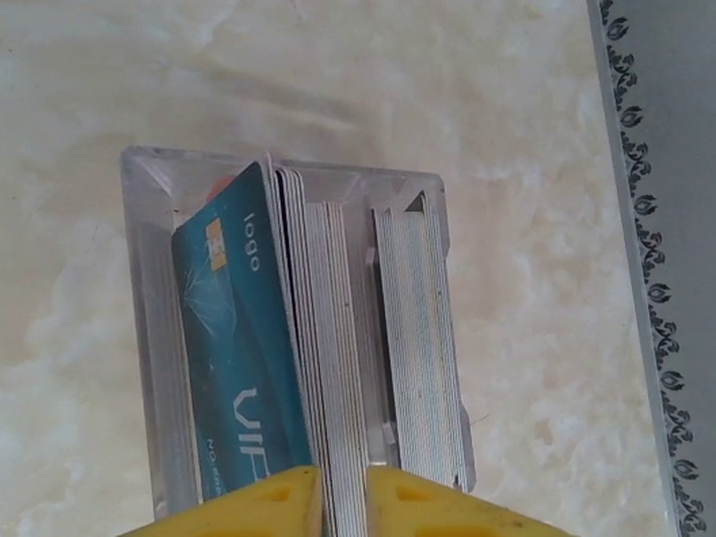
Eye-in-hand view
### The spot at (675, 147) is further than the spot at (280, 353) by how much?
22.4 centimeters

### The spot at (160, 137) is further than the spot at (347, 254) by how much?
4.8 centimeters

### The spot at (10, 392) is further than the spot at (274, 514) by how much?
7.9 centimeters

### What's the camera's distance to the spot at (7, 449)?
14.8 centimeters

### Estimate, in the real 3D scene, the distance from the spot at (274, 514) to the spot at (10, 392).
12.0 centimeters

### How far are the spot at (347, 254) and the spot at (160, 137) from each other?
9.0 centimeters

